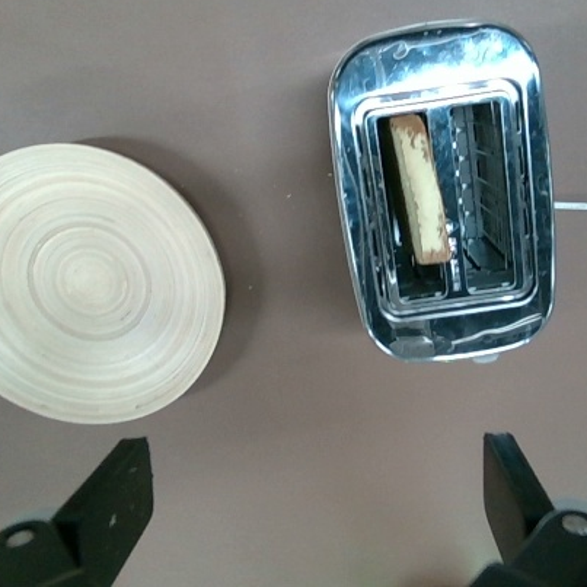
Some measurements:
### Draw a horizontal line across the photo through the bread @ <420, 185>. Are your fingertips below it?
Yes.

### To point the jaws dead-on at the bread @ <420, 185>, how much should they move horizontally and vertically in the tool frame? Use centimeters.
5.5 cm right and 7.1 cm up.

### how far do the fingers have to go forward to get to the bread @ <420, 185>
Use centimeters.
21.1 cm forward.

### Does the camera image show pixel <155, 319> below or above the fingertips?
Above.

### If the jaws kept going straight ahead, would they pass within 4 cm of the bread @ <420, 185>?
No.

